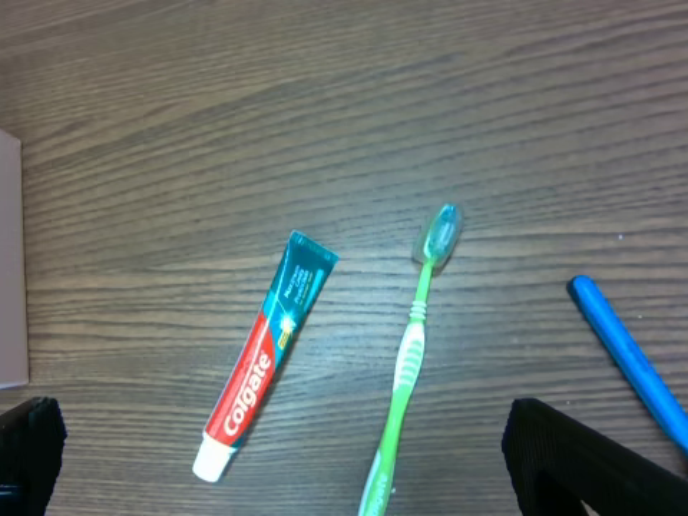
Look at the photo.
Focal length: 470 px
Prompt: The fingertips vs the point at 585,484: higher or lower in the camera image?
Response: The fingertips are higher in the camera image.

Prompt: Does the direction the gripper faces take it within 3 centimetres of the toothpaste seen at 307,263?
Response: No

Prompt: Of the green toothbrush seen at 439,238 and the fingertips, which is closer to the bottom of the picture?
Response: The fingertips are nearer the bottom of the picture than the green toothbrush seen at 439,238.

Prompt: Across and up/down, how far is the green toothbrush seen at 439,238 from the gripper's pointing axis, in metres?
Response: The in-plane displacement from the gripper axis to the green toothbrush seen at 439,238 amounts to 0.086 metres to the right and 0.024 metres down.

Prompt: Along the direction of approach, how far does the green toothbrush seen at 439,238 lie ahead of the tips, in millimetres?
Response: The approach depth from the fingertips to the green toothbrush seen at 439,238 is about 159 millimetres.

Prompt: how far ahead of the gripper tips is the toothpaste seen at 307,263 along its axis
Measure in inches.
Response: The fingertips would draw level with the toothpaste seen at 307,263 after a forward move of 6.8 inches.

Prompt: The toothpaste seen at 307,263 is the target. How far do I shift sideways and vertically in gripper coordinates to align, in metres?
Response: The sideways and vertical offset from the gripper's axis to the toothpaste seen at 307,263 is 0.017 metres to the right and 0.044 metres down.

